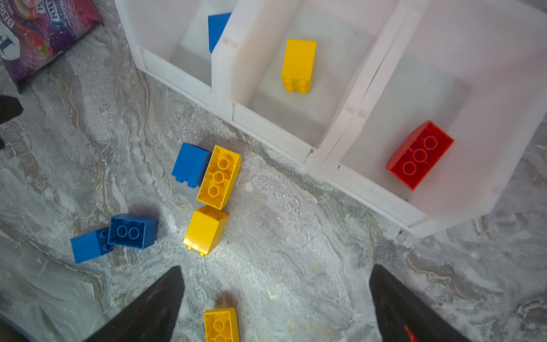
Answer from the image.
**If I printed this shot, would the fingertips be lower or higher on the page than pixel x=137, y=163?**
In the shot, the fingertips appear lower than pixel x=137, y=163.

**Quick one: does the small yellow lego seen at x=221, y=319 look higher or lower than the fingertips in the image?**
The small yellow lego seen at x=221, y=319 is lower in the image.

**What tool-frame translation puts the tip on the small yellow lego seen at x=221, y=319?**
Roughly 6.2 cm left, 15.9 cm down and 6.3 cm forward.

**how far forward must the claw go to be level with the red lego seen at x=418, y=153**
That'd be 12.7 cm.

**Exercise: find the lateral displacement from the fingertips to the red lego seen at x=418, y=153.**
Close to 15.2 cm right.

